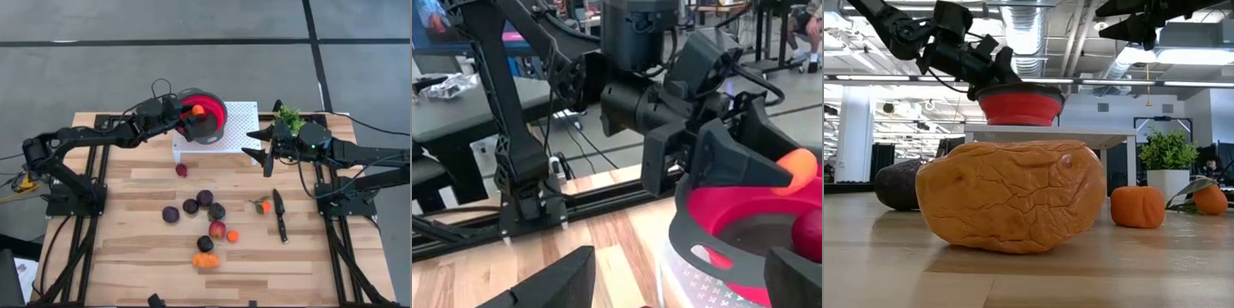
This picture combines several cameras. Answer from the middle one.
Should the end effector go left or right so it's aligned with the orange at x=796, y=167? Confirmed: right.
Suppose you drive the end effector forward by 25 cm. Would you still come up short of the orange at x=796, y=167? no
